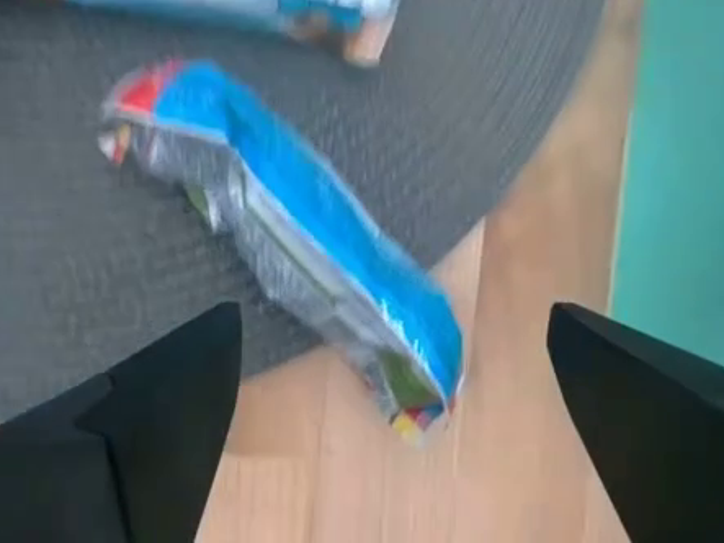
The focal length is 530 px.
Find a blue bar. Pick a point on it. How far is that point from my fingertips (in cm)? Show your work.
Where the fingertips would meet: at (389, 338), depth ~ 10.9 cm
Blue bar: at (291, 223), depth ~ 13.3 cm
Ahead = object depth - fingertip depth = 13.3 - 10.9 = 2.4 cm
Right of the fingertips ~ -2.2 cm
Down from the fingertips ~ -2.5 cm
Straight-line distance = sqrt(ahead**2 + right**2 + down**2) = sqrt(2.4**2 + (-2.2)**2 + (-2.5)**2) = 4.1 cm
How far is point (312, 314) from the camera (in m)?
0.148
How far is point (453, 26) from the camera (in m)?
0.168
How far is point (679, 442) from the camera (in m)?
0.070
